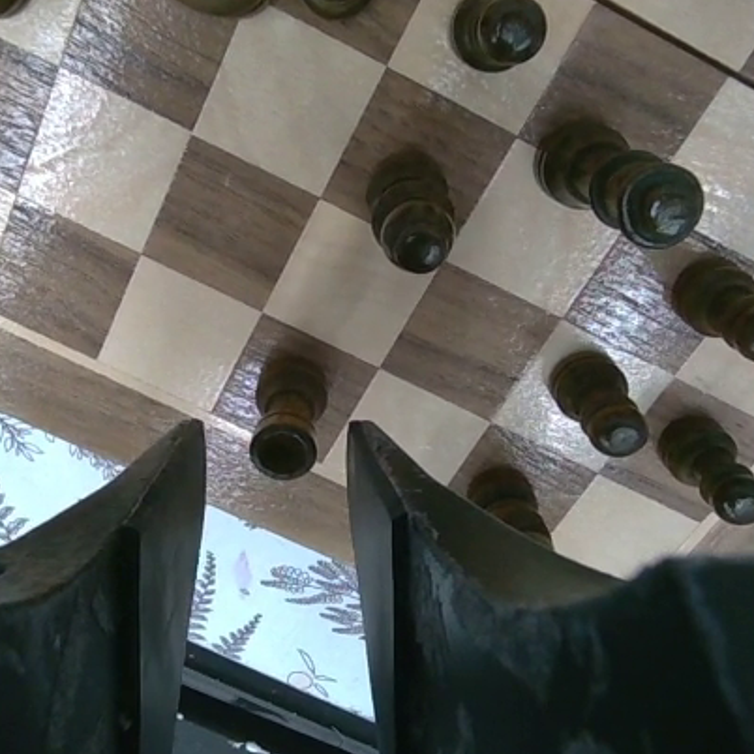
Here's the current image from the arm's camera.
If the robot was trying to centre the checkered wooden chessboard at (81, 207), did its aim overshoot to the right?

Yes.

Which vertical rule-of-thirds line is the dark brown pawn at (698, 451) nearer to: right or left?

Right.

